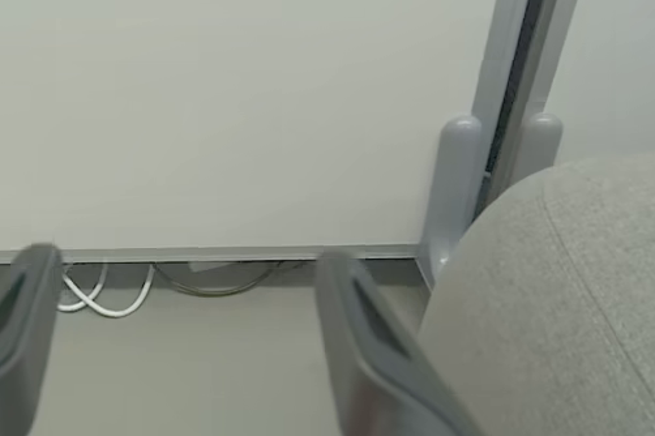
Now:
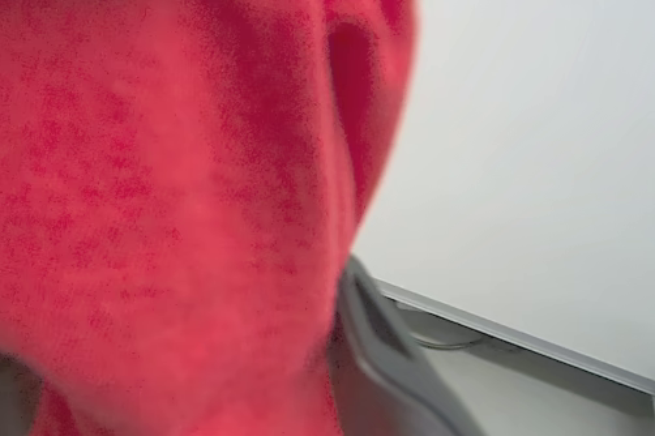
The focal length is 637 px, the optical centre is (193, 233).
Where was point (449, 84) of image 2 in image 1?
[125, 44]
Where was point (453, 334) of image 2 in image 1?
[246, 274]
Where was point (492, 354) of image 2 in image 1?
[289, 278]
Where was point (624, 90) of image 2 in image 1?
[260, 0]
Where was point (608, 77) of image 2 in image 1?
out of view
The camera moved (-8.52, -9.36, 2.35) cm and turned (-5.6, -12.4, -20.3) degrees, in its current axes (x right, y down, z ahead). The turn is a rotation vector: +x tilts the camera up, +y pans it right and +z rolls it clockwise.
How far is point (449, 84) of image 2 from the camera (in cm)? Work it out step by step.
Match in image 1: (125, 44)
Lens distortion: small
With the camera's turn undone = (125, 44) rotated by (5.6, 12.4, 20.3) degrees = (345, -15)
Parallax in x = 345 - 449 = -104 px
Pixels from centre = 345 - 193 = 152 px
Depth = (focal length · move right - pixels from centre · move ahead) / parallax = (637 · (-8.52) - 152 · 2.35) / (-104) = (-5427.24 - 357.2) / (-104) = -5784.44 / (-104) = 55.6 cm
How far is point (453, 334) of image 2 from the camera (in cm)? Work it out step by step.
Match in image 1: (246, 274)
Lens distortion: small
With the camera's turn undone = (246, 274) rotated by (5.6, 12.4, 20.3) degrees = (379, 254)
Parallax in y = 254 - 334 = -80 px
Pixels from centre = 254 - 233 = 21 px
Depth = (focal length · move down - pixels from centre · move ahead) / parallax = (637 · (-9.36) - 21 · 2.35) / (-80) = (-5962.32 - 49.35) / (-80) = -6011.67 / (-80) = 75.1 cm
